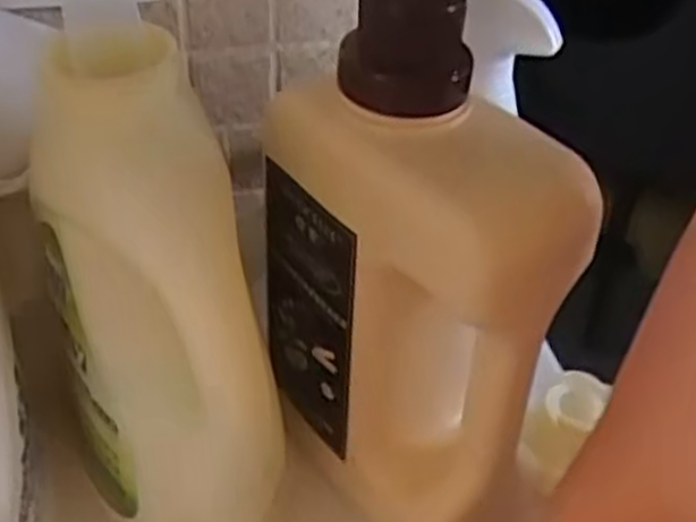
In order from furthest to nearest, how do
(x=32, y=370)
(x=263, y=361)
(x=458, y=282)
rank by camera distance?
(x=32, y=370), (x=263, y=361), (x=458, y=282)

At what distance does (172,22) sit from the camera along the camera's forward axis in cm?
48.8

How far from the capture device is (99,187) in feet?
1.150

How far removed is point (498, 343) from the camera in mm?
364

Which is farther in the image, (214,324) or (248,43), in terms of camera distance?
(248,43)

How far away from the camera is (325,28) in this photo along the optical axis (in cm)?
50.9

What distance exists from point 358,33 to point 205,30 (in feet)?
0.512

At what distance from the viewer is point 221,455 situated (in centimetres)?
40.1

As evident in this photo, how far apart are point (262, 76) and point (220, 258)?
0.180 m

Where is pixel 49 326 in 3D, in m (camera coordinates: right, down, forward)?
(-0.163, 0.036, 0.488)

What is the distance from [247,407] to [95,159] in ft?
0.408

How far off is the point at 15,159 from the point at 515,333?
248 millimetres

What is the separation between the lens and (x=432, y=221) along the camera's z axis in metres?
0.355

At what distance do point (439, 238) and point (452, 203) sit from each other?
1.6 centimetres

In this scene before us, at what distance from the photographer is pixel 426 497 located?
0.440m

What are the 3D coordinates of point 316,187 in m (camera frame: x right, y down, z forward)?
(-0.013, -0.032, 0.386)

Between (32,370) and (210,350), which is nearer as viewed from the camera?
(210,350)

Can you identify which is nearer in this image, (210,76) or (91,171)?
(91,171)

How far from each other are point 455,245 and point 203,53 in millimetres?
227

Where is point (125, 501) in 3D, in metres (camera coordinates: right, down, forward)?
(-0.107, 0.115, 0.433)

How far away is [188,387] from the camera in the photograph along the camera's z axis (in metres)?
0.387

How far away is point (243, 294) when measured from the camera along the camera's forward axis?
0.380 meters

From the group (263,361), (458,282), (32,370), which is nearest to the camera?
(458,282)
